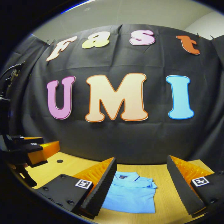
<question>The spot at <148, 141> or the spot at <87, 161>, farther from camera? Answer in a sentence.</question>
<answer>The spot at <87, 161> sits farther back.</answer>
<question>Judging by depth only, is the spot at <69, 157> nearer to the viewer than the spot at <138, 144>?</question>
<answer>no</answer>
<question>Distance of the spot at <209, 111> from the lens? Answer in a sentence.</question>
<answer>Its depth is about 424 millimetres.</answer>
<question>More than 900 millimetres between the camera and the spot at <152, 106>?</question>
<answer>no</answer>
